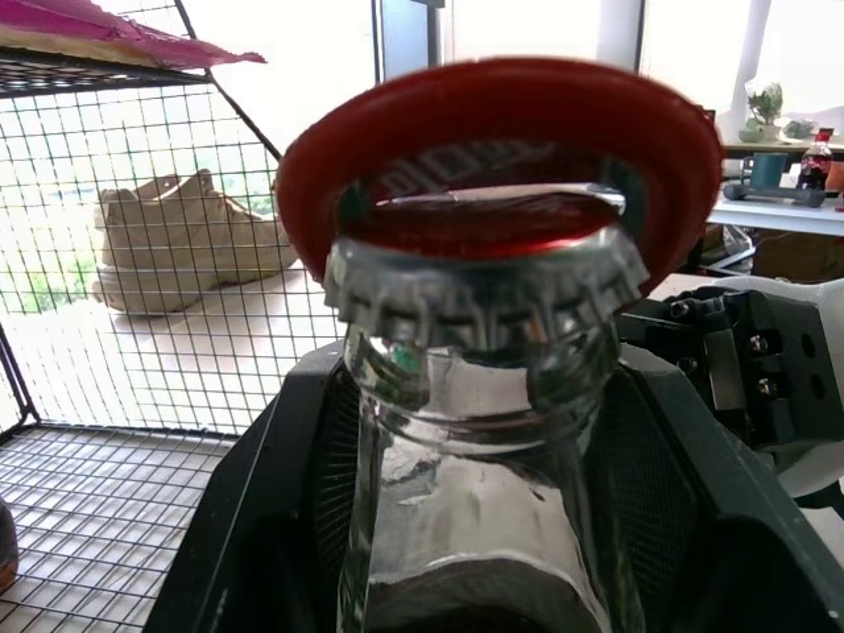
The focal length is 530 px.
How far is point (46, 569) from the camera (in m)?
0.231
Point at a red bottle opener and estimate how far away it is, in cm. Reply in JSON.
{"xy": [616, 148], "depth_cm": 5.8}
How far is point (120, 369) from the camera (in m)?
0.416
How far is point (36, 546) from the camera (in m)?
0.243
